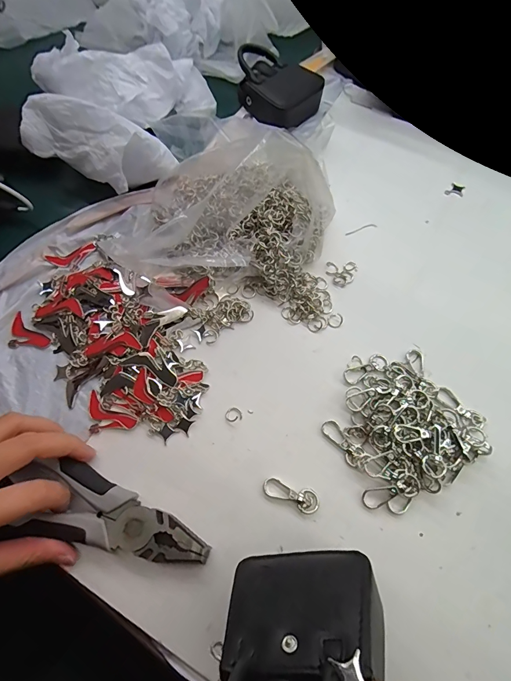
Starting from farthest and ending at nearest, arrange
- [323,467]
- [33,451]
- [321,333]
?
[321,333] > [323,467] > [33,451]

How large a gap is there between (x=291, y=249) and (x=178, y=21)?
28.3 cm

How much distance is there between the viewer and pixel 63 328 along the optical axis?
307 mm

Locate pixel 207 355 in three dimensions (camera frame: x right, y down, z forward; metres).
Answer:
(-0.040, 0.013, 0.299)

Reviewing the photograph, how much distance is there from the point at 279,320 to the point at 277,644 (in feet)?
0.706

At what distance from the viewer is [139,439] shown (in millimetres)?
271

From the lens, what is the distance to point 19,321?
0.315 metres

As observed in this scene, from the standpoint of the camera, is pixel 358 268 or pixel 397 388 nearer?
pixel 397 388

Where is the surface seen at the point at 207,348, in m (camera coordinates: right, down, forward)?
(-0.041, 0.007, 0.301)

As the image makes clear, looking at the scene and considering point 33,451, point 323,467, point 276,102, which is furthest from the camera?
point 276,102

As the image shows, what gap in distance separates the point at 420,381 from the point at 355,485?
0.094m

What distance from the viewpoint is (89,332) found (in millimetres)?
303

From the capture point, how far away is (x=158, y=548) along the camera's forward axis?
22.9 cm

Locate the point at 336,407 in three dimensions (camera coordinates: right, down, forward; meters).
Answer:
(0.063, 0.053, 0.278)

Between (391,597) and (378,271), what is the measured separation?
252 millimetres

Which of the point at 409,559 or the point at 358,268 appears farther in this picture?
the point at 358,268

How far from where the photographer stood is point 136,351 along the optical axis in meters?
0.295

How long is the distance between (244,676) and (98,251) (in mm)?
330

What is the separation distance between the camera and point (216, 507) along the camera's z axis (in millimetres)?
251

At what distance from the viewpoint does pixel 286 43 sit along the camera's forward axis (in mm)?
460

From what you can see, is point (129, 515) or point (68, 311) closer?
point (129, 515)

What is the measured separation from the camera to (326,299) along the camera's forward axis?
31.4 centimetres

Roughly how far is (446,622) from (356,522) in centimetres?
7.4
